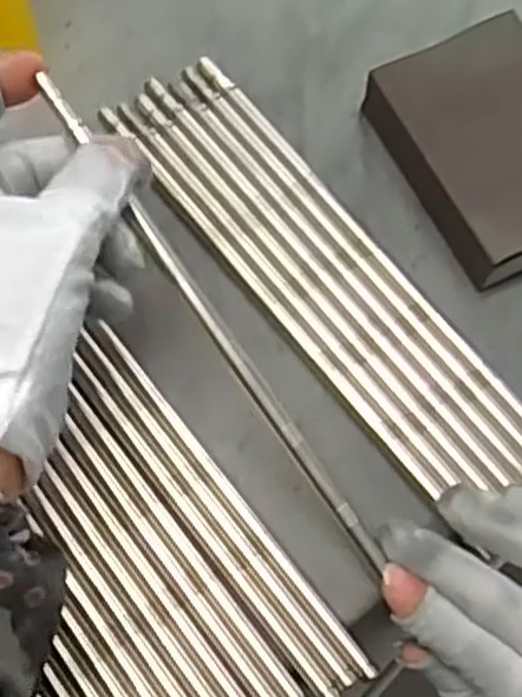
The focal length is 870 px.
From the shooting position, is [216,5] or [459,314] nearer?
[459,314]

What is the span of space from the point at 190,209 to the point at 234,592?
0.512ft

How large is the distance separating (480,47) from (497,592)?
0.720ft

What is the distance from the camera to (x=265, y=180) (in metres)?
0.37

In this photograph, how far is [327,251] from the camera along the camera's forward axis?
36.0 cm

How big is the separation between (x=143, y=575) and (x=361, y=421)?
0.10 metres

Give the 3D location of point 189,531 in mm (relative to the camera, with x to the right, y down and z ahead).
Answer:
(-26, 67, 313)

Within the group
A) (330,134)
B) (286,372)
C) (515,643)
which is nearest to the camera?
(515,643)

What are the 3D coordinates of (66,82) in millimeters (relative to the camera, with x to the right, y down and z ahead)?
(-83, -112, 388)

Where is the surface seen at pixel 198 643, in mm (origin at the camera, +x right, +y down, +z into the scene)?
(-22, 105, 299)

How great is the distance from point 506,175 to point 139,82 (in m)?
0.16

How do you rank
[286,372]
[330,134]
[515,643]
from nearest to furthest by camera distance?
[515,643] → [286,372] → [330,134]

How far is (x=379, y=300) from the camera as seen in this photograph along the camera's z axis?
35.0 cm

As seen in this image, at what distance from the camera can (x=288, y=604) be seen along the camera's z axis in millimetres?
304

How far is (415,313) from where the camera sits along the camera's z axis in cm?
34.8

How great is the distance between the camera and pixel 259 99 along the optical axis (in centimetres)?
38.6

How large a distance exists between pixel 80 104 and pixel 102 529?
0.18 meters

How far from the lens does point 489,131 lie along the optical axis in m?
0.36

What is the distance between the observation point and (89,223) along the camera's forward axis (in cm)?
25.9

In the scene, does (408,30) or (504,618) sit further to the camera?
(408,30)

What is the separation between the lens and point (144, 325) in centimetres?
34.5

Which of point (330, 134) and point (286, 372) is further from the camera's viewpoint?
point (330, 134)

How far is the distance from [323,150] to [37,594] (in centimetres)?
22.6
